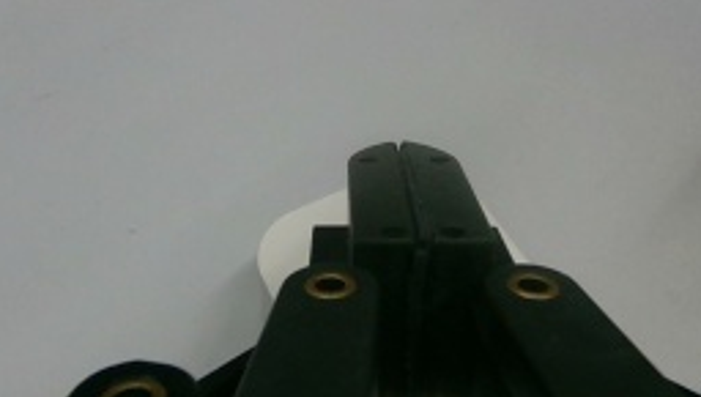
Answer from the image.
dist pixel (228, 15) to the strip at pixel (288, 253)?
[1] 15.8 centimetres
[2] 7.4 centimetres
[1] 15.8 centimetres
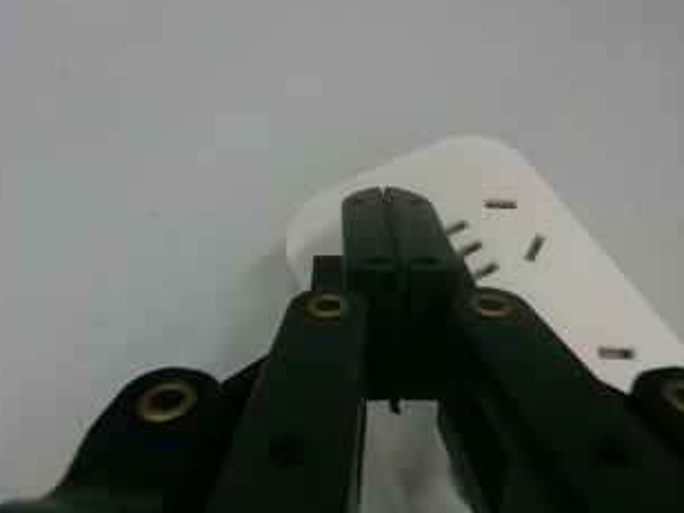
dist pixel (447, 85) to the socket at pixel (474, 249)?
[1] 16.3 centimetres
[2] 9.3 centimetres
[2] 9.3 centimetres
